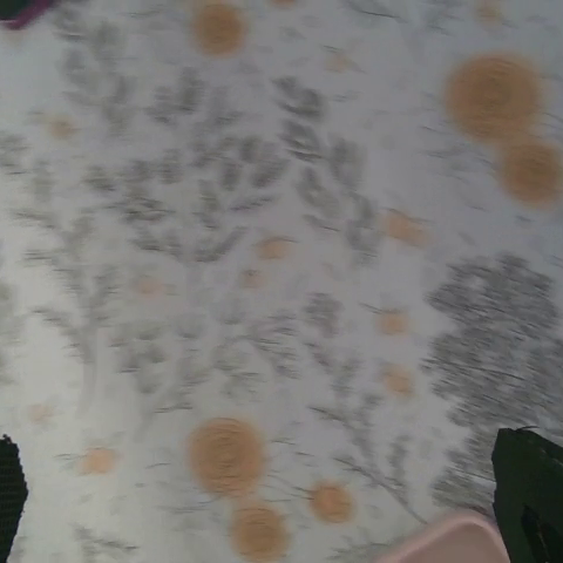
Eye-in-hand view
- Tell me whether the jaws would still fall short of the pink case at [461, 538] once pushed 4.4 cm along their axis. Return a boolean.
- True
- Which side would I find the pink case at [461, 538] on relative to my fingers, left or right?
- Right.
